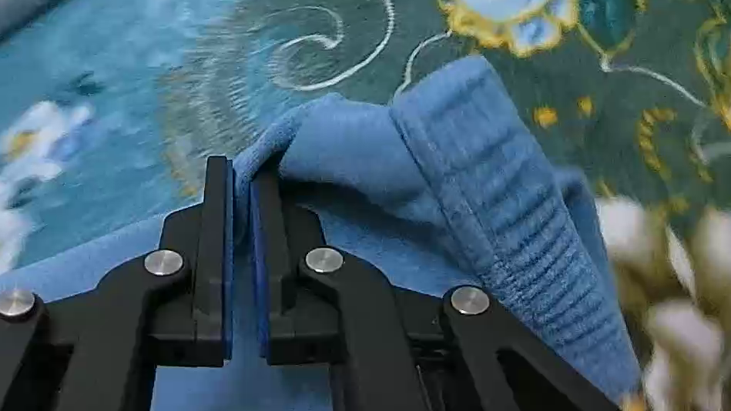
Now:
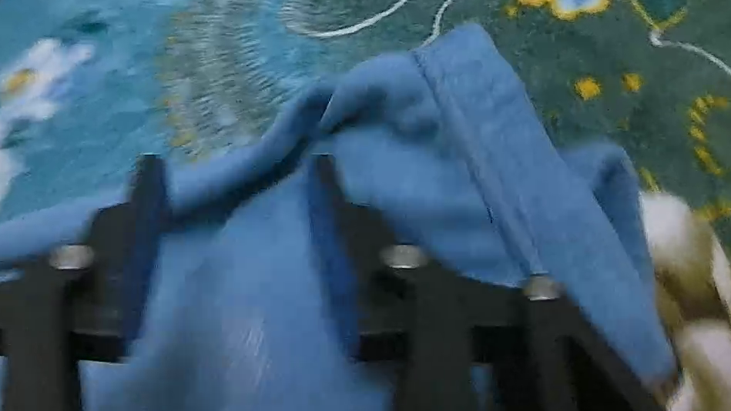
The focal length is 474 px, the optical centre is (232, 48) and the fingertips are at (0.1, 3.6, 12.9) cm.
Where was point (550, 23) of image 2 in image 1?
[508, 61]
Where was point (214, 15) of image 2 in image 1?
[205, 75]
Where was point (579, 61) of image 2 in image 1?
[536, 94]
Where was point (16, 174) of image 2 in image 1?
[30, 230]
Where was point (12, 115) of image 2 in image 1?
[18, 176]
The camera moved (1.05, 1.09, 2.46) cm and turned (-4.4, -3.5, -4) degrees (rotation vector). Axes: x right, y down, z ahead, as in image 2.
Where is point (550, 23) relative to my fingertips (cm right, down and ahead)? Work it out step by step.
In image 1: (508, 61)
Lens distortion: too large to triangulate
Depth by eye ~ 15.9 cm
Right of the camera ~ 12.8 cm
Down from the camera ~ -1.0 cm
From the fingertips = (right, down, depth) - fingertips = (12.8, -1.0, 15.9) - (0.1, 3.6, 12.9) = (12.7, -4.6, 3.0) cm
Between the fingers? no
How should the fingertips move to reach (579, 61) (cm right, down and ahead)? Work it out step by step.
In image 1: (536, 94)
Lens distortion: too large to triangulate
Depth by eye ~ 14.3 cm
Right of the camera ~ 13.0 cm
Down from the camera ~ 0.5 cm
From the fingertips = (right, down, depth) - fingertips = (13.0, 0.5, 14.3) - (0.1, 3.6, 12.9) = (12.9, -3.1, 1.4) cm
Between the fingers? no
